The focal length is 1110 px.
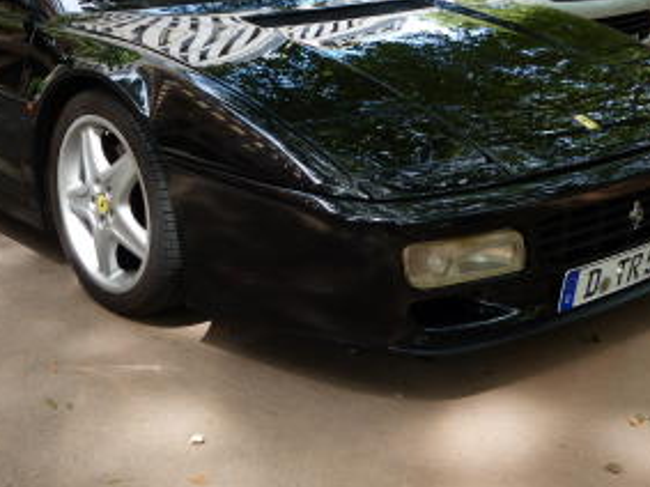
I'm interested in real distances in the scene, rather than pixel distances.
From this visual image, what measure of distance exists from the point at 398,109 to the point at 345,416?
0.89 metres

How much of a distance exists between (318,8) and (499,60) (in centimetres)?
73

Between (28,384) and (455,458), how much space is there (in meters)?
1.26

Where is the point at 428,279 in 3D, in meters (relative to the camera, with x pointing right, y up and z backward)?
(0.26, -0.09, -2.93)

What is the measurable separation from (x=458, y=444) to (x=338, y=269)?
1.89ft

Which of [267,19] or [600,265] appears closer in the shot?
[600,265]

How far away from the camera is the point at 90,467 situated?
2890mm

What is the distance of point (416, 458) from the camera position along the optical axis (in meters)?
3.00

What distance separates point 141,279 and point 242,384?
0.48 metres

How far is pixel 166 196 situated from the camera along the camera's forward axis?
3.29 meters

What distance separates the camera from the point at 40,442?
3.00 meters

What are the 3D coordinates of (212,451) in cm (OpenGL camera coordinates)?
(-30, -55, -300)

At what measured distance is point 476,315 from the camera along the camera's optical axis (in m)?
3.11

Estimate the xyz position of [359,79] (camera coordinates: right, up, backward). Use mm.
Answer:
(104, 501, -3380)

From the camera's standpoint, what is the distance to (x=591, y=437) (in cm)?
314

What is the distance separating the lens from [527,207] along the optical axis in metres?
2.98

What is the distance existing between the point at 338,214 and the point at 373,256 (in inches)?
5.4

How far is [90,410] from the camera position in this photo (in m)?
3.17

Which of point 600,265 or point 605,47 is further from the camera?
point 605,47

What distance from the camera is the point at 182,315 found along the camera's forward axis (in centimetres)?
373

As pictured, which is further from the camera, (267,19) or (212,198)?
(267,19)
